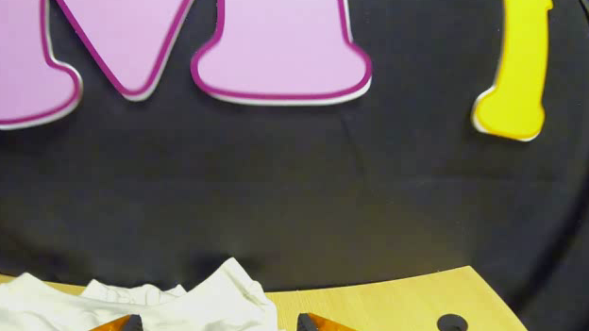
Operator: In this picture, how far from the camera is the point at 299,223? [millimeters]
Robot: About 365 millimeters
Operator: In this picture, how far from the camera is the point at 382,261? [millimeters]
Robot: About 442 millimeters
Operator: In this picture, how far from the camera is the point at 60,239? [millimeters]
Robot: About 294 millimeters
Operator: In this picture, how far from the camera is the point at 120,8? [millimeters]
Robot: About 190 millimeters
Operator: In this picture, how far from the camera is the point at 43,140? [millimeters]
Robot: About 217 millimeters
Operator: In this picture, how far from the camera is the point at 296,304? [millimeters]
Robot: About 411 millimeters
